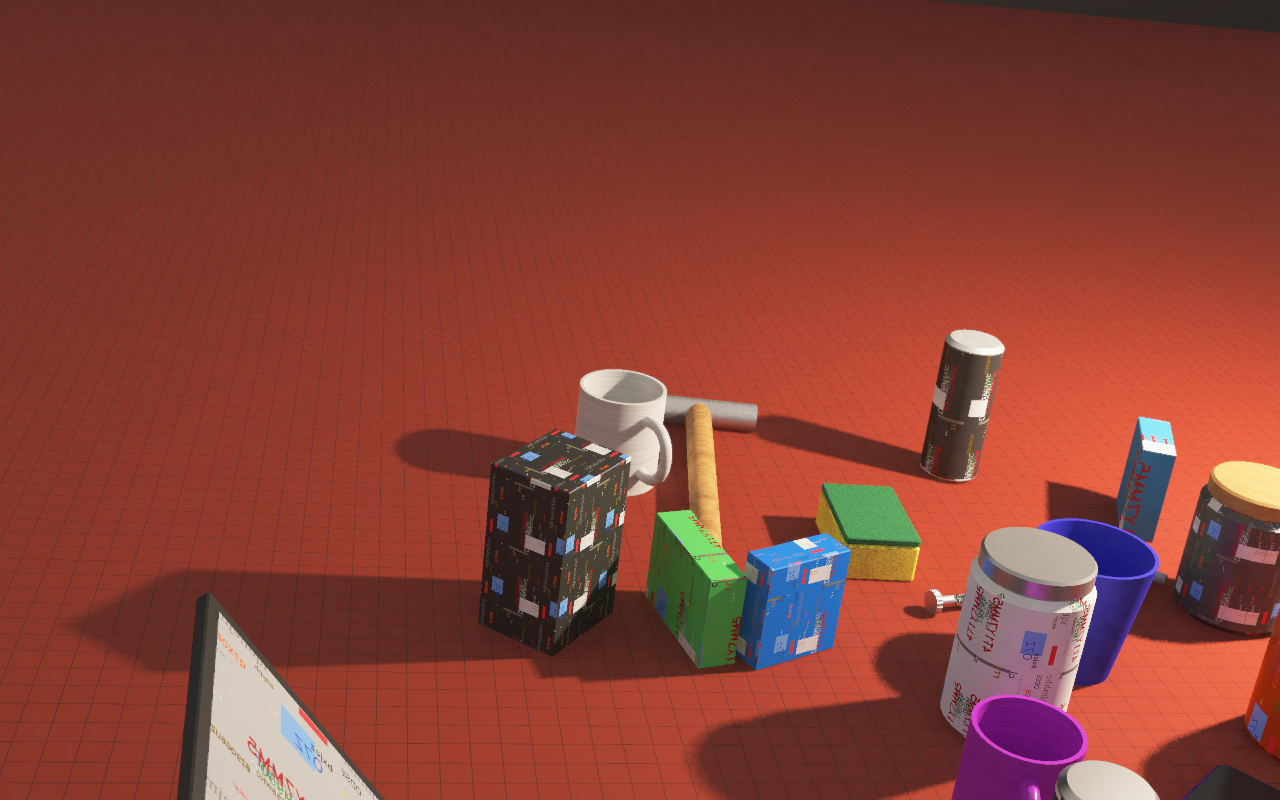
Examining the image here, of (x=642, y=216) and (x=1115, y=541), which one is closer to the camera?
(x=1115, y=541)

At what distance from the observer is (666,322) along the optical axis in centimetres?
172.9

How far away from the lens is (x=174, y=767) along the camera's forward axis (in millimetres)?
940

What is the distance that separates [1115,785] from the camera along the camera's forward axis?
0.80 meters

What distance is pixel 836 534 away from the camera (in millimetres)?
1256

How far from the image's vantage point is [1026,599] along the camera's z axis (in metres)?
1.00

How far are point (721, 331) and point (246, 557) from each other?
2.298 feet

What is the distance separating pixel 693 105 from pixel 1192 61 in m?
1.64

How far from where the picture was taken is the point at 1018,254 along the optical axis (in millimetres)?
2120

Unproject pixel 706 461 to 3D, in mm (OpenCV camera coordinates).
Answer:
(58, 54, 1355)

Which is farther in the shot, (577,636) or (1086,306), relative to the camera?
(1086,306)

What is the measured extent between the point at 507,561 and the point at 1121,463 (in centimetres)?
70.5

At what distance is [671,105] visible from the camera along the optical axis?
270.8 cm

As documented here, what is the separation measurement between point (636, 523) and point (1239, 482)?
479mm

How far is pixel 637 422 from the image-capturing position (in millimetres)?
1306

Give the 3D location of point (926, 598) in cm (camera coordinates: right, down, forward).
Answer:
(22.3, 15.5, 121.1)

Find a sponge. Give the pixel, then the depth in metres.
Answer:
(870, 530), 1.242 metres

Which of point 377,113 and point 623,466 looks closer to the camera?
point 623,466
